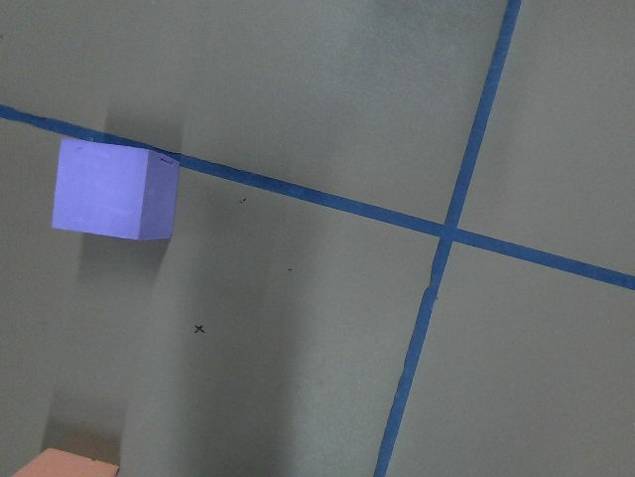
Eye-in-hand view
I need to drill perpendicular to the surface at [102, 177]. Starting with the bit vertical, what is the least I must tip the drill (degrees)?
About 1°
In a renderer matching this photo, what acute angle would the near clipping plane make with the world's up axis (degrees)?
About 87°
